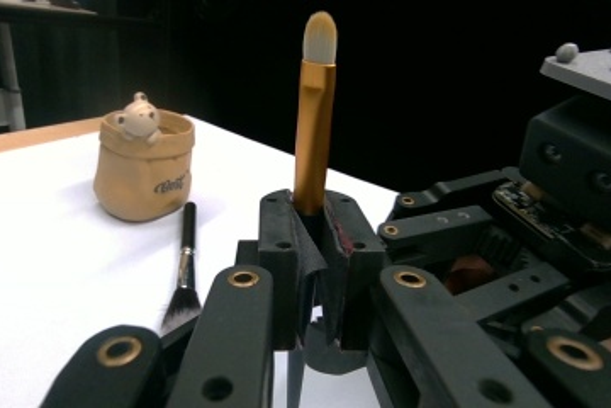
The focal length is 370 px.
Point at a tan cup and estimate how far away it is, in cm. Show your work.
Pixel: (141, 182)
Edges: (99, 161), (188, 169)
Apparent size = √((188 − 99)² + (169 − 161)²) = 89 px
Real size ≈ 7.3 cm
Distance from the camera = focal length × real size ÷ apparent size = 370 × 7.3 ÷ 89 = 30.3 cm
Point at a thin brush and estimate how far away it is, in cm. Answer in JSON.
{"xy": [184, 306], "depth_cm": 22.5}
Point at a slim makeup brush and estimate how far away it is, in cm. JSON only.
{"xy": [316, 89], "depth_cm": 9.6}
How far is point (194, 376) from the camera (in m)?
0.05
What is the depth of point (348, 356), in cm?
11.0
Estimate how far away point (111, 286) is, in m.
0.25
